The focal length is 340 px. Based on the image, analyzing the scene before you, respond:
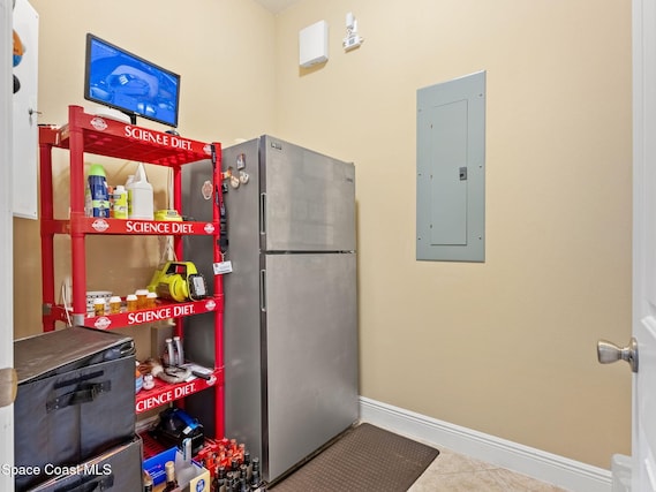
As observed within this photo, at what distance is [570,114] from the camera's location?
1.67 meters

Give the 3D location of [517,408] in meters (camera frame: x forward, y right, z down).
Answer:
(1.81, 1.00, 0.86)

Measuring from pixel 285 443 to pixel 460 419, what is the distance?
3.32 ft

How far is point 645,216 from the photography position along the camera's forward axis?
64 cm

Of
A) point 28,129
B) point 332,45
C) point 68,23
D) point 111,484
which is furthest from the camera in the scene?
point 332,45

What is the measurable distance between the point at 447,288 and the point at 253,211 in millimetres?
1208

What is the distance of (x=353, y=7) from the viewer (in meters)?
2.36

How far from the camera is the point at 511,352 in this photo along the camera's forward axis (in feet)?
5.99

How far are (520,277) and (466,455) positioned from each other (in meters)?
1.06

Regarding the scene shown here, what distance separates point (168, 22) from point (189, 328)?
6.19 ft

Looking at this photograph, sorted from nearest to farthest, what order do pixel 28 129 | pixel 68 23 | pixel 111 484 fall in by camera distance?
1. pixel 111 484
2. pixel 28 129
3. pixel 68 23

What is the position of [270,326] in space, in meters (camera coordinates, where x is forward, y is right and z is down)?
(1.68, -0.29, 0.40)

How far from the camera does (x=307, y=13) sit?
2.59 meters

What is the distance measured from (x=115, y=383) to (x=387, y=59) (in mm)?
2285

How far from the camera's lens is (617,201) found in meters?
1.56

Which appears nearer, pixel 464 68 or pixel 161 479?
pixel 161 479

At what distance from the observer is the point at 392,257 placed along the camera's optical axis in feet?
7.32

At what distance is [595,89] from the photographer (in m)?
1.61

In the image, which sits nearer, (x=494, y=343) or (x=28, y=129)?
(x=28, y=129)

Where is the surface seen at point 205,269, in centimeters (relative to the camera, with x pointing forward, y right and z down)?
(192, -69, 13)

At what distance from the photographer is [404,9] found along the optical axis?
216 centimetres

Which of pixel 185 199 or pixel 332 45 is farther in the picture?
pixel 332 45

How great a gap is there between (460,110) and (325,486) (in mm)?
2123
